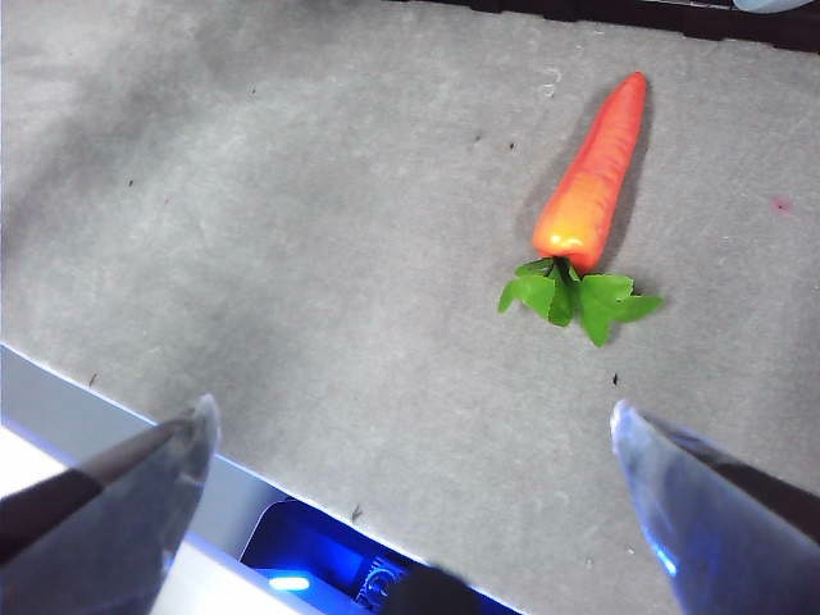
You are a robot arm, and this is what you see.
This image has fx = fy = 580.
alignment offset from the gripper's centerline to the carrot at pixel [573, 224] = right 8.3 cm and up 0.0 cm
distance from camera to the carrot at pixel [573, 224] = 31.2 cm
